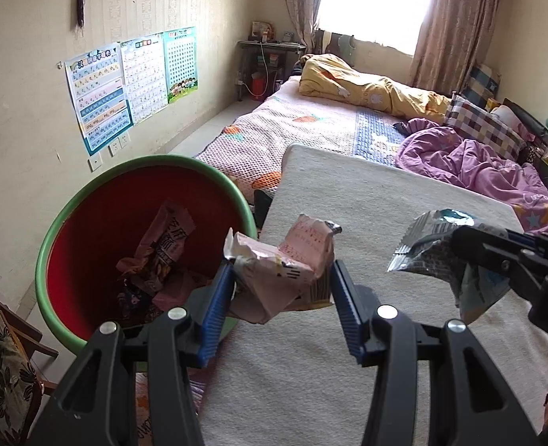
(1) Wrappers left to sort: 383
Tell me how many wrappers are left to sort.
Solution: There are 383 wrappers left to sort.
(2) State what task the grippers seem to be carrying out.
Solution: They seem to be putting crumpled wrappers into the round tub.
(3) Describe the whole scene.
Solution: Robotic grippers are working at a grey-topped surface in a bedroom, with one holding a crumpled pink wrapper and another holding a silvery one. A round tub with a green rim and red inside sits to the left with wrappers in it. Behind are a bed with colourful bedding, a bright curtained window and printed charts on the wall.
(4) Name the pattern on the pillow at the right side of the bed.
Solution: Checked, or plaid
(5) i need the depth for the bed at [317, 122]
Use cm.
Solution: Roughly 126.2 cm.
